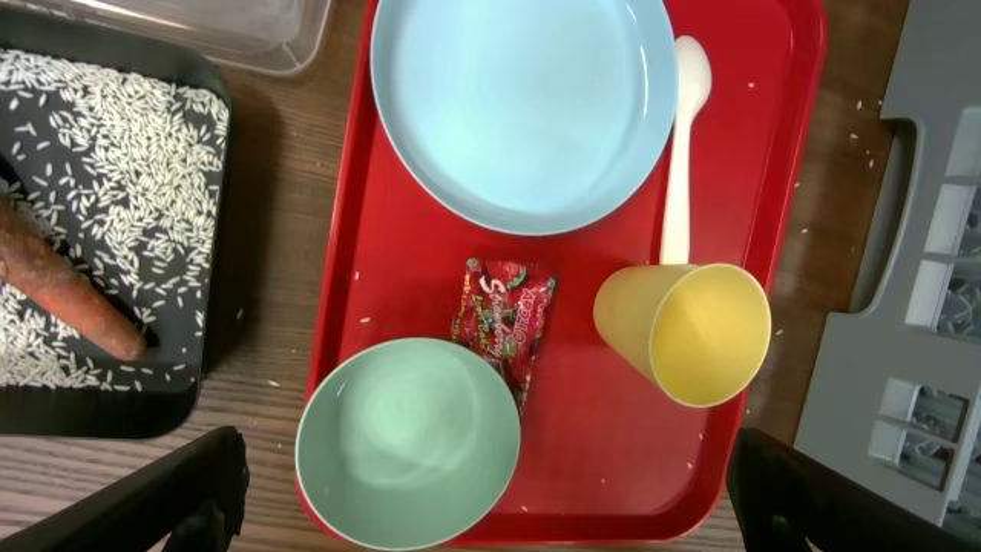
<question>If something struck the carrot on its left as seen in the photo, would the carrot move toward the middle or the edge of the frame?</question>
<answer>the middle</answer>
<question>Which side of centre, right or left, is the only one the carrot is absent from?</question>
<answer>right</answer>
